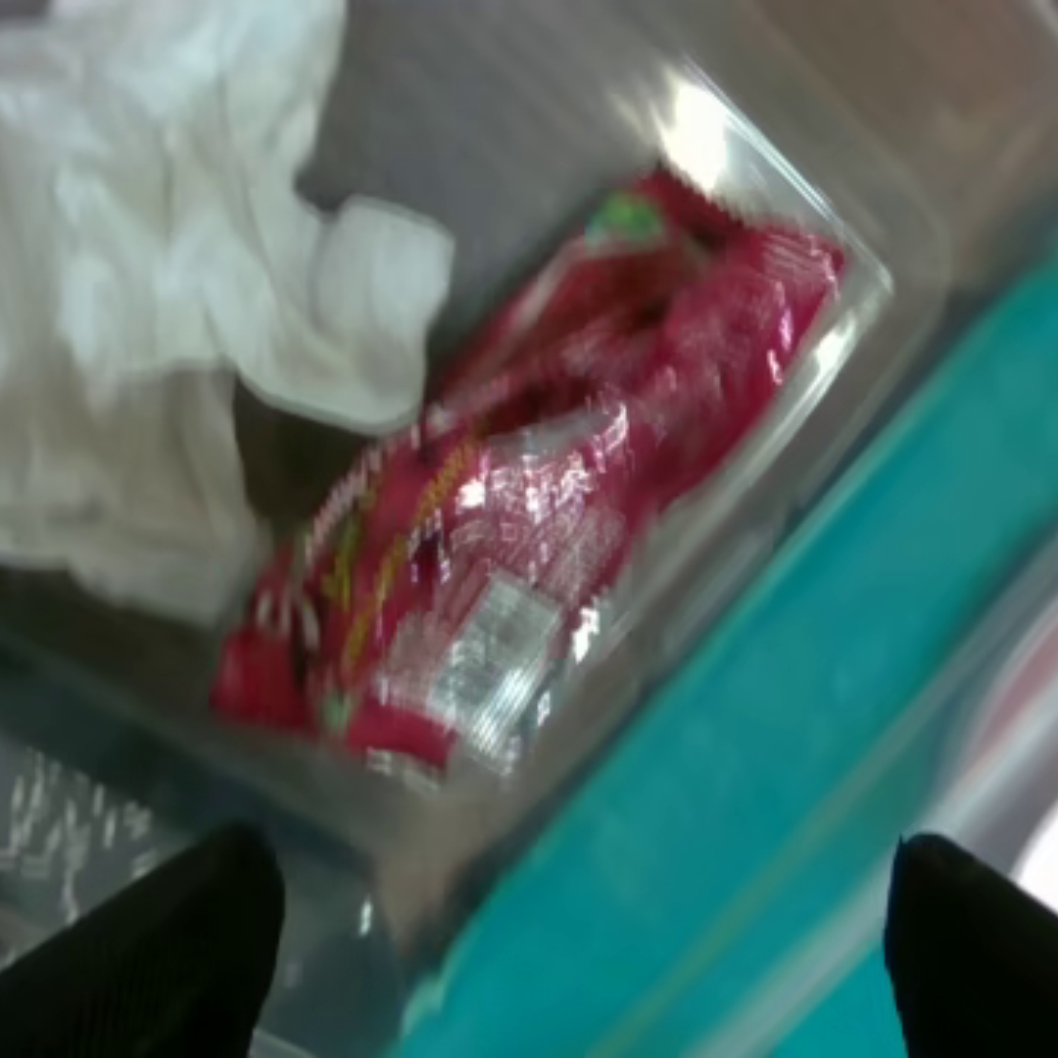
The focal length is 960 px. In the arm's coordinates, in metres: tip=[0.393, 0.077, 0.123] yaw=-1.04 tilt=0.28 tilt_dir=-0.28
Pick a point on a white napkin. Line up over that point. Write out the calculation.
White napkin: pixel (119, 265)
Where the gripper would land: (477, 561)
Gap right in the picture ≈ -0.058 m
Gap up in the picture ≈ 0.059 m
Picture right, in the arm's axes = (cos(yaw), sin(yaw)) = (cos(-1.04), sin(-1.04)) = (0.506, -0.862)
Picture up, in the arm's axes = (-sin(yaw), cos(yaw)) = (0.862, 0.506)
Move = gap right × picture right + gap up × picture up = -0.058 × (0.506, -0.862) + 0.059 × (0.862, 0.506) = (0.022, 0.080) m
Goal = tip + move = (0.393, 0.077) + (0.022, 0.080) = (0.415, 0.157) m
Distance to move = √(0.022² + 0.080²) = 0.083 m
Already lined up (within 0.02 m)? 0.083 ≥ 0.02, so no
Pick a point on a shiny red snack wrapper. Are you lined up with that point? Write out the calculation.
Shiny red snack wrapper: pixel (418, 621)
Where the gripper would land: (477, 561)
Gap right in the picture ≈ -0.012 m
Gap up in the picture ≈ -0.013 m
Picture right, in the arm's axes = (cos(yaw), sin(yaw)) = (cos(-1.04), sin(-1.04)) = (0.506, -0.862)
Picture up, in the arm's axes = (-sin(yaw), cos(yaw)) = (0.862, 0.506)
Move = gap right × picture right + gap up × picture up = -0.012 × (0.506, -0.862) + (-0.013) × (0.862, 0.506) = (-0.017, 0.004) m
Goal = tip + move = (0.393, 0.077) + (-0.017, 0.004) = (0.376, 0.081) m
Distance to move = √((-0.017)² + 0.004²) = 0.017 m
Lined up (within 0.02 m)? 0.017 < 0.02, so yes
